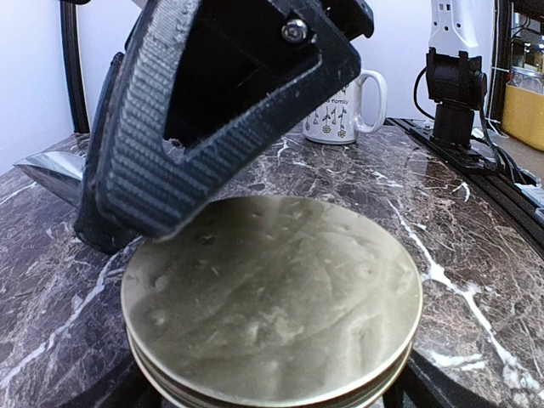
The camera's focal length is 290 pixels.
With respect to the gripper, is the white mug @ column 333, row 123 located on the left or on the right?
Right.
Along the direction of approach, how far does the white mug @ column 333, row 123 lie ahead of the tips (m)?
About 0.329 m.
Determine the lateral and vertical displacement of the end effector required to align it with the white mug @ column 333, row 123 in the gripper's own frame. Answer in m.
0.089 m to the right, then 0.035 m up.
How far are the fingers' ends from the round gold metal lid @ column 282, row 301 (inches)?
About 1.6 in.
